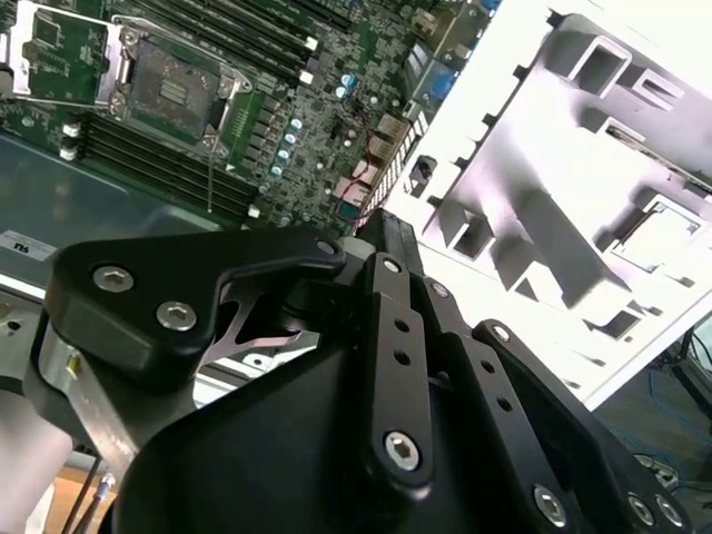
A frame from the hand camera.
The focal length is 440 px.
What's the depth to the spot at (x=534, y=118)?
The depth is 33.9 cm.
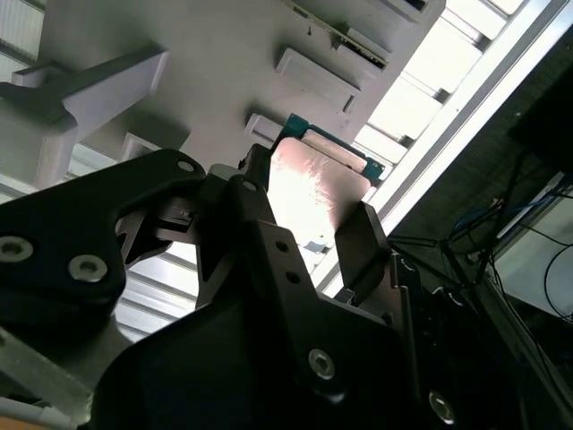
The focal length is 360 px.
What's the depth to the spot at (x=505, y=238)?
The depth is 119.7 cm.
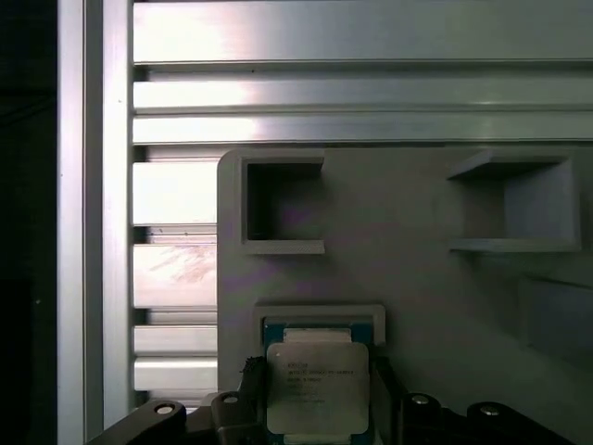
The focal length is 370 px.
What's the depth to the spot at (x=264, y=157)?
The depth is 13.6 cm.
